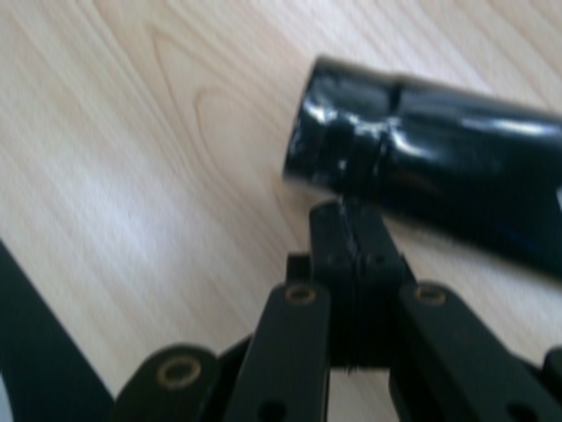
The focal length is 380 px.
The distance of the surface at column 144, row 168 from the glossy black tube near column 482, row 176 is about 11.6 centimetres.
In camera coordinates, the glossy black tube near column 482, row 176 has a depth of 10.6 centimetres.
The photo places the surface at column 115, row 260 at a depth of 15.0 centimetres.
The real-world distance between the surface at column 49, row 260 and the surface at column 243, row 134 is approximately 9.2 centimetres.
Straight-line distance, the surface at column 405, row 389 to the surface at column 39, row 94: 16.4 centimetres.
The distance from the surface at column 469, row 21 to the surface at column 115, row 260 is 15.3 centimetres.
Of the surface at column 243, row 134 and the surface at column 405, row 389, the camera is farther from the surface at column 243, row 134.
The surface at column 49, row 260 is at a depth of 15.6 centimetres.
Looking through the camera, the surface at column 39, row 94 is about 15.5 centimetres away.
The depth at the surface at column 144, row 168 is 14.7 centimetres.
